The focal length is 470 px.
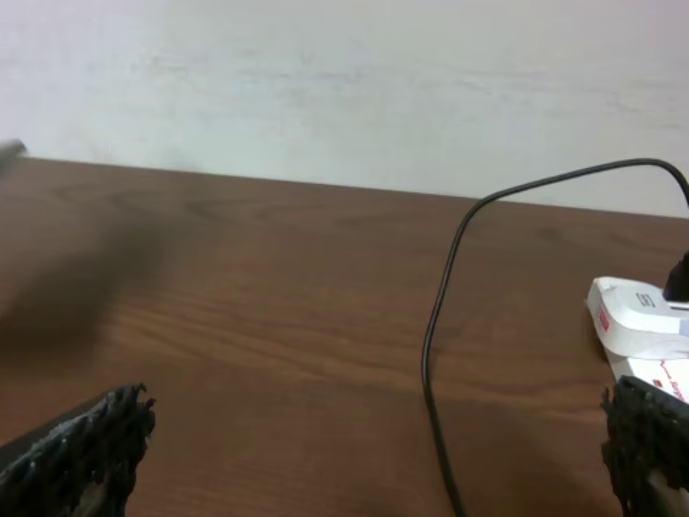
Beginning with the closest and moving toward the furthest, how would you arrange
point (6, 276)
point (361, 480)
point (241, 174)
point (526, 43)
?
point (361, 480) < point (6, 276) < point (526, 43) < point (241, 174)

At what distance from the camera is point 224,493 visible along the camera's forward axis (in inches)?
10.46

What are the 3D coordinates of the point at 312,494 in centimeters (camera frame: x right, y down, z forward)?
(-1.8, 13.3, 26.3)

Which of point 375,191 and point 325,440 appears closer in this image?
point 325,440

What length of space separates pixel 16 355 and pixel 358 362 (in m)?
0.26

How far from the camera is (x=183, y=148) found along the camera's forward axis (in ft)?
2.20

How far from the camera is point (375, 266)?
46.8 centimetres

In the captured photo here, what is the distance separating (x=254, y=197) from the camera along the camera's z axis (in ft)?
2.02

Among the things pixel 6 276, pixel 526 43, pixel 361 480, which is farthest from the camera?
pixel 526 43

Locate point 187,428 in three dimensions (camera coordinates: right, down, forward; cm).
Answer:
(-10.1, 11.0, 30.4)

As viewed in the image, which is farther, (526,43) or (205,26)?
(205,26)

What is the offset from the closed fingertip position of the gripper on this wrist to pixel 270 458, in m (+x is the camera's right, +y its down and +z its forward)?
(-0.049, 0.087, 0.189)

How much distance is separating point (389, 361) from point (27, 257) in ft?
1.30

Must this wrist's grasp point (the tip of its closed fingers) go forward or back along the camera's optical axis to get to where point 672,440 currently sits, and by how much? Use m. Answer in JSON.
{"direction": "back", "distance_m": 0.025}

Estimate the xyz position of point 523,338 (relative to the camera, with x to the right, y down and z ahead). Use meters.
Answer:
(0.145, 0.064, 0.370)

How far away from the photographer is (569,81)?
52.0cm

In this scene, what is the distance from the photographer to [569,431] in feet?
0.96

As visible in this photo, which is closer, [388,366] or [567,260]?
[388,366]

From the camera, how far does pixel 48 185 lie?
65.6cm

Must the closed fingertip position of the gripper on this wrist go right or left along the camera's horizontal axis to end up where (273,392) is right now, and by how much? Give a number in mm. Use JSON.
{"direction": "left", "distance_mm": 53}

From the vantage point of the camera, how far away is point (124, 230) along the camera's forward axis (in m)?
0.54

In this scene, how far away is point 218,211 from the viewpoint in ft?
1.90

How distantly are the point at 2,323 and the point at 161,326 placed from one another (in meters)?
0.14

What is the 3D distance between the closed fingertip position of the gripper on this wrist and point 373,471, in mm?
202

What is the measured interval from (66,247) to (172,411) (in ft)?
0.95

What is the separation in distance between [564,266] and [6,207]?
2.184 feet

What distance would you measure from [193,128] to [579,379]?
1.852ft
